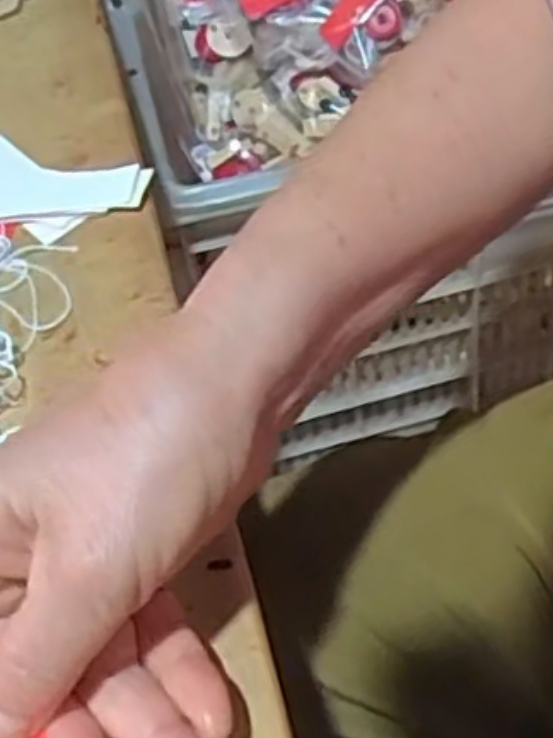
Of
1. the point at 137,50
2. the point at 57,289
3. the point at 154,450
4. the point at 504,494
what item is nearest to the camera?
the point at 154,450

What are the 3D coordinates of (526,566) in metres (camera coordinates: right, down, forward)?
(0.114, 0.090, 0.438)

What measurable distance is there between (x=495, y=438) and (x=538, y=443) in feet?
0.069

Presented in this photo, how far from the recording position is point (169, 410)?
0.249 metres

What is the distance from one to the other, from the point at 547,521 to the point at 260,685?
20.1 centimetres

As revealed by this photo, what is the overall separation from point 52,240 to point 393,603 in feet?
0.717

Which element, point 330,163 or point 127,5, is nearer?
point 330,163

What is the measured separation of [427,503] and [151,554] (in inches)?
8.95

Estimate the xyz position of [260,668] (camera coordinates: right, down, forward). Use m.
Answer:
(-0.004, 0.089, 0.297)

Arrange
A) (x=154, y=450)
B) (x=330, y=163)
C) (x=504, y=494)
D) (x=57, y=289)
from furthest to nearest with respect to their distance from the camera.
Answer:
(x=504, y=494) → (x=57, y=289) → (x=330, y=163) → (x=154, y=450)

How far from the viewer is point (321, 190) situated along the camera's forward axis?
0.289m

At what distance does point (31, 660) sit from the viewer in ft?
0.805

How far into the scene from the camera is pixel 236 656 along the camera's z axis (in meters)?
0.300

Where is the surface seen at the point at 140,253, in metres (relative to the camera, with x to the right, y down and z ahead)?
(-0.057, -0.049, 0.411)

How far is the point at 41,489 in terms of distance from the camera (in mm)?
244

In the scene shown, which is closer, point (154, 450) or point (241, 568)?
point (154, 450)

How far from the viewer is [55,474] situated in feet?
0.800

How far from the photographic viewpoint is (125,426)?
9.68 inches

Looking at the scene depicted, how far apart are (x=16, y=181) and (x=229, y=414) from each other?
0.798 feet

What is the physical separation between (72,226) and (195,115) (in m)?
0.336

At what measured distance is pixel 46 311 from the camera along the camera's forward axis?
0.398 m

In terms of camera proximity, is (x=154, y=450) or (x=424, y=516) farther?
(x=424, y=516)

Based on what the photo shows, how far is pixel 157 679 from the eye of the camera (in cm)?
26.9
